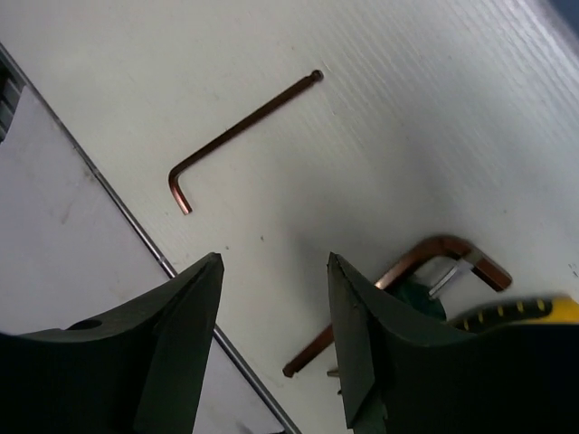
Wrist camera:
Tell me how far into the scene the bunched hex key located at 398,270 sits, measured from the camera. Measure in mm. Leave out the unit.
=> 205
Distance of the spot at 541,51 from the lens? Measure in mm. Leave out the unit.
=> 146
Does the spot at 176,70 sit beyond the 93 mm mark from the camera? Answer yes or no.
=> yes
